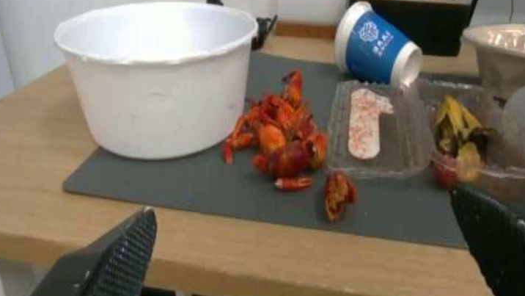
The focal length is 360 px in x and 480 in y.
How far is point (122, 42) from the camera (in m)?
0.45
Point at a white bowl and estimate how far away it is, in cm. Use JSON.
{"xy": [156, 75], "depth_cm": 30.6}
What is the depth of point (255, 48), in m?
0.66
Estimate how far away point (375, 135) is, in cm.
37.9
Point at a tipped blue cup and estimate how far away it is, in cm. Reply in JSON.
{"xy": [377, 46], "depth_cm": 49.6}
